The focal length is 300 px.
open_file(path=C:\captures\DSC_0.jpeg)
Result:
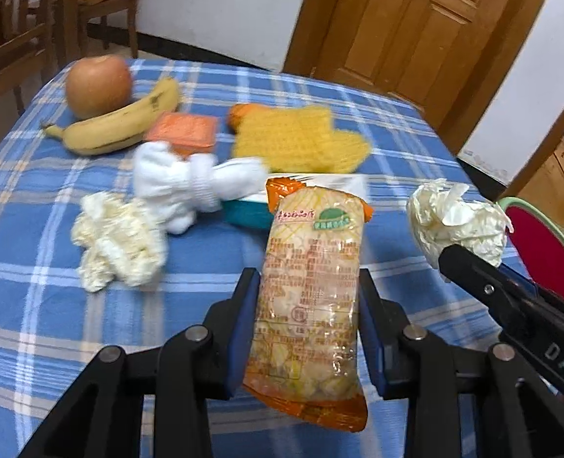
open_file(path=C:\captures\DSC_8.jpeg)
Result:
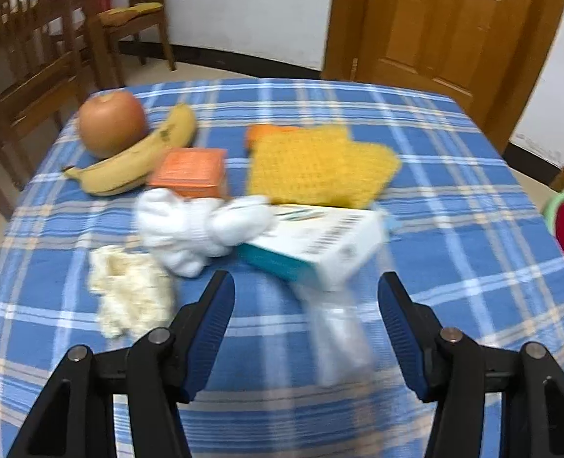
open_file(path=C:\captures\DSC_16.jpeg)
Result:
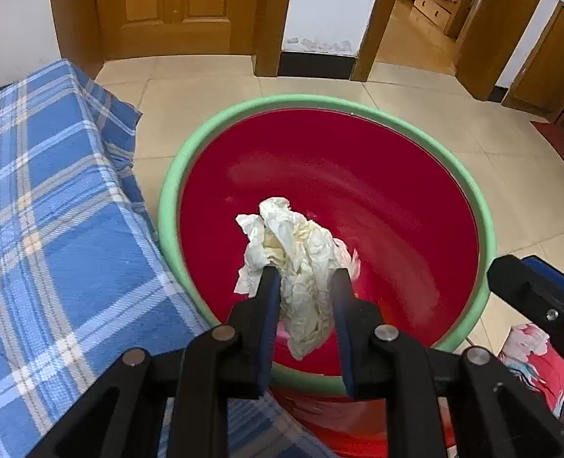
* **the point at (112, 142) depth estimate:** 12.7 in
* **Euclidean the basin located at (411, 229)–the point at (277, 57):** 43.2 in
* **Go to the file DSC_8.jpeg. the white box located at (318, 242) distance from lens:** 5.9 in
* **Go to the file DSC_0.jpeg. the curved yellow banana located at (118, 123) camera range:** 8.2 in
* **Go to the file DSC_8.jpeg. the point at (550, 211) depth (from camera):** 10.3 in
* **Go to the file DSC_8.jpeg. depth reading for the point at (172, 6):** 53.2 in
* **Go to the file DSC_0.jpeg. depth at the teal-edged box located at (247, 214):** 7.5 in
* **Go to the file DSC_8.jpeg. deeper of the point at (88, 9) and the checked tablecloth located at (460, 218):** the point at (88, 9)
